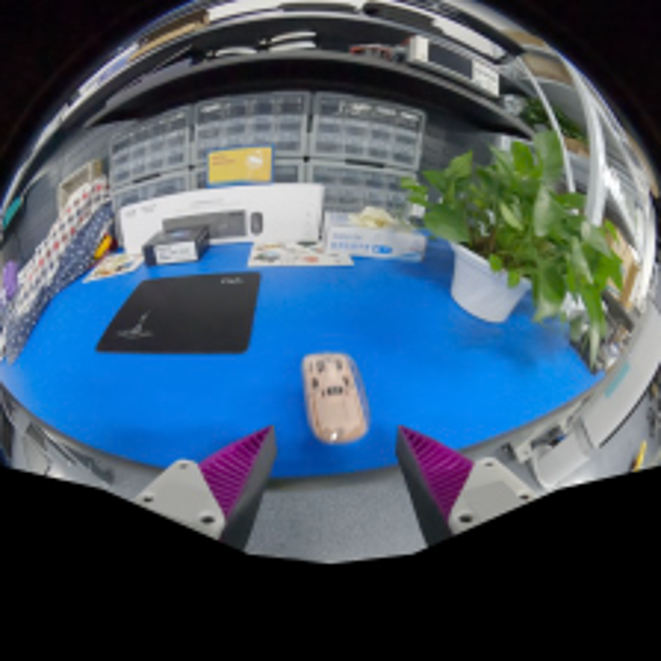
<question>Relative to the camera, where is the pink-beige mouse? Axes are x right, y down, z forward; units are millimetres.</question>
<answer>[4, 63, 238]</answer>
